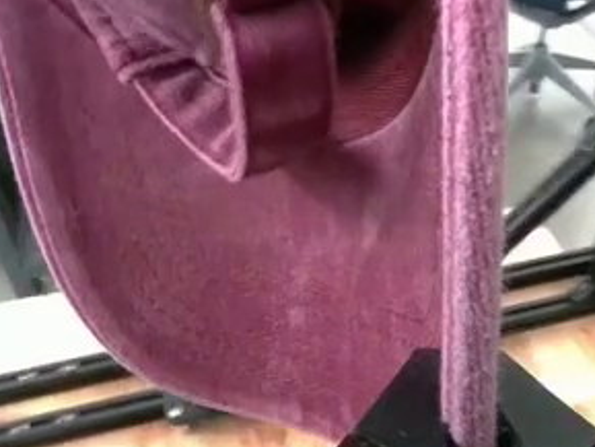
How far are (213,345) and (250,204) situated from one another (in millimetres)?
37

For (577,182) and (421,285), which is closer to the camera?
(421,285)

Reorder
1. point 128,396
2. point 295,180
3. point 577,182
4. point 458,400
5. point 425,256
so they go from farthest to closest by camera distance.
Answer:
point 128,396 > point 577,182 > point 295,180 > point 425,256 > point 458,400

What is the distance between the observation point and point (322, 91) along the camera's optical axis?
142mm

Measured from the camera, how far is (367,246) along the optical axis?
153 mm

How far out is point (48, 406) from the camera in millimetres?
584

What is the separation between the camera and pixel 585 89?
8.452 feet

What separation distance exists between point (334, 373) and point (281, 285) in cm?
2.6

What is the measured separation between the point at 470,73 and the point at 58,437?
56.9cm

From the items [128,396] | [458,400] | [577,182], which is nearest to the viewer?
[458,400]

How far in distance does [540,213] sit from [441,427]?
0.483 meters

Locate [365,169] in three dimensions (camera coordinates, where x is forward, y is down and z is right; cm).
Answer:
(15.2, -1.2, 1.6)

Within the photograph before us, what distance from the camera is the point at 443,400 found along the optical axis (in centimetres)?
8.0

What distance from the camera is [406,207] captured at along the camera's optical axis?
144 millimetres

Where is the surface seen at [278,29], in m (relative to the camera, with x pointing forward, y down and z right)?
(0.135, -0.037, -0.003)

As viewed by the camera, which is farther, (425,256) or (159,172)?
(159,172)

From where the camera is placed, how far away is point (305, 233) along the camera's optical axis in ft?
0.537

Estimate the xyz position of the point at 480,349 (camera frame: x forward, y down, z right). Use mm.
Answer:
(74, 14, 21)

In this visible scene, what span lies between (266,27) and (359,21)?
0.067ft

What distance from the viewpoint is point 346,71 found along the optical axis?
0.146m

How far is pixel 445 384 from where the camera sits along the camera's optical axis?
78mm

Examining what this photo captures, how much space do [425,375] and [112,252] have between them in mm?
109
